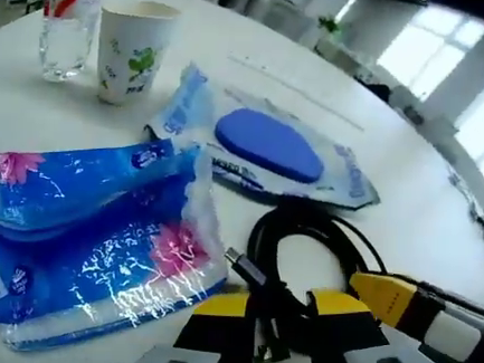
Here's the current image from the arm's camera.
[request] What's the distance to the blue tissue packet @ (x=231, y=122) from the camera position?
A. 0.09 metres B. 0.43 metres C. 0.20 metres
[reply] C.
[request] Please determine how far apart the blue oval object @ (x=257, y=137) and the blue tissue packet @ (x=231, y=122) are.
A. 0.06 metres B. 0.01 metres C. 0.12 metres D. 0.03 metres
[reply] D.
